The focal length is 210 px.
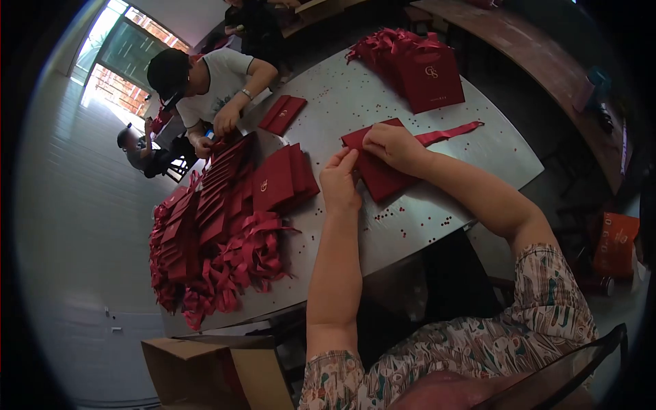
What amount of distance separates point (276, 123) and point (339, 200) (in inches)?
16.09

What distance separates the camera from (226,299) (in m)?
0.487

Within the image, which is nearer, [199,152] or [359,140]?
[359,140]

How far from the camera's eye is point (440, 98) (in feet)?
1.253

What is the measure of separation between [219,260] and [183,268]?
12.8 centimetres

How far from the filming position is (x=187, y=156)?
180.8cm

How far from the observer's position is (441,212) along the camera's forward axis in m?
0.355

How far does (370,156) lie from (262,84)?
0.532 metres

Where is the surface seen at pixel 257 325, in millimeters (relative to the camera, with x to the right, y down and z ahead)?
(-565, 774, 1286)

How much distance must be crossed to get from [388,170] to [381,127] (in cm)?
8.3

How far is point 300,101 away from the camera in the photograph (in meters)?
0.562

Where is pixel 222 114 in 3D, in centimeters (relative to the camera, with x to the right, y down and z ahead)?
(-37.4, -33.8, 55.6)

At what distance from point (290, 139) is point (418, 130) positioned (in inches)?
13.53

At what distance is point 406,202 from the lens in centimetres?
38.9

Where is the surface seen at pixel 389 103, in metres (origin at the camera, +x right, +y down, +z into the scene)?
(0.132, -0.280, 0.451)

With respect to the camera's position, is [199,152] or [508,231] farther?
[199,152]

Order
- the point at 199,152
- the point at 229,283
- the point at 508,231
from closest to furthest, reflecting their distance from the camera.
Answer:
the point at 508,231
the point at 229,283
the point at 199,152

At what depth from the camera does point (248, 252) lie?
43.7 cm

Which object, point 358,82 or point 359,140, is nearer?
point 359,140

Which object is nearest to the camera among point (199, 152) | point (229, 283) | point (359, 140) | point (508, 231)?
point (508, 231)

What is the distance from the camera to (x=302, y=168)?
18.54 inches

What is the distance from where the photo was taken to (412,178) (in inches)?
15.40

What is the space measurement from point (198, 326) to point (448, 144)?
0.895m
